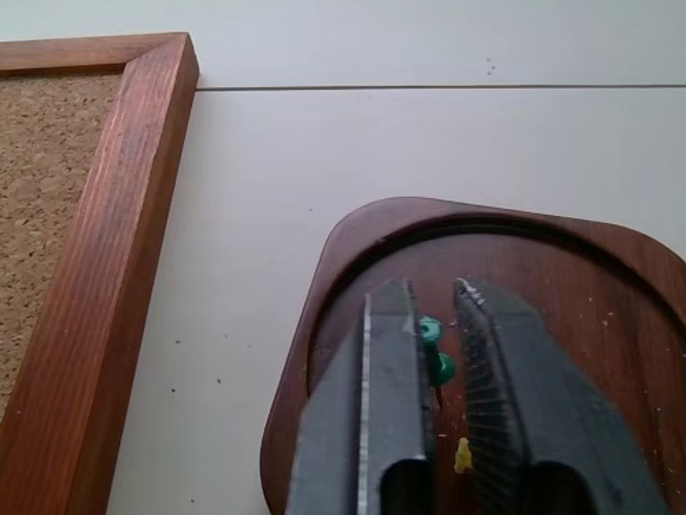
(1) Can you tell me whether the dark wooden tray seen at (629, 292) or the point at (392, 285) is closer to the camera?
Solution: the point at (392, 285)
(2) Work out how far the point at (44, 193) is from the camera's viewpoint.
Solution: ~6.5 inches
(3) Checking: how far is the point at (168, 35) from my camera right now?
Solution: ~7.8 inches
